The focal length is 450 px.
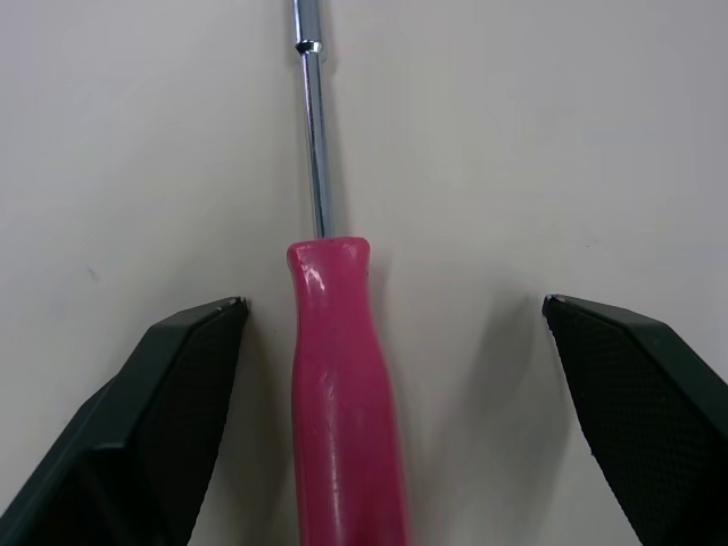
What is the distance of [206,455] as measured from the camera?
0.258ft

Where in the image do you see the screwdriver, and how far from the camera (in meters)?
(340, 387), 0.084 meters

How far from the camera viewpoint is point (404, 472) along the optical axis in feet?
0.313

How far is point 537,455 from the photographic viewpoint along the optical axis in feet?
0.315

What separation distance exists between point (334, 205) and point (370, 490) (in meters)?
0.062

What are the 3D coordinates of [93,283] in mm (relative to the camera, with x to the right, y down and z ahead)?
(-61, 3, 99)

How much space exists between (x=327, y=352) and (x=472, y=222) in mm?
47

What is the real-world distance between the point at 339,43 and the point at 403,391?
0.089 metres

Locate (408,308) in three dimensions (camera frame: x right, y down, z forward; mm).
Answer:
(10, 9, 103)

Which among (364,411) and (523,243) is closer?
(364,411)

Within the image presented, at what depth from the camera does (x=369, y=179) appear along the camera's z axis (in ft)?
0.349

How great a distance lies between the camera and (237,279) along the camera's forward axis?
10.2cm

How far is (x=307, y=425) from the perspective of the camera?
0.272 feet

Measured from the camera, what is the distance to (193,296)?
0.331 feet

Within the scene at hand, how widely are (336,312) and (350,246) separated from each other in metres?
0.014

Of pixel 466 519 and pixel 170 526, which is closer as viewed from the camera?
pixel 170 526

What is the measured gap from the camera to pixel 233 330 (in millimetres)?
94
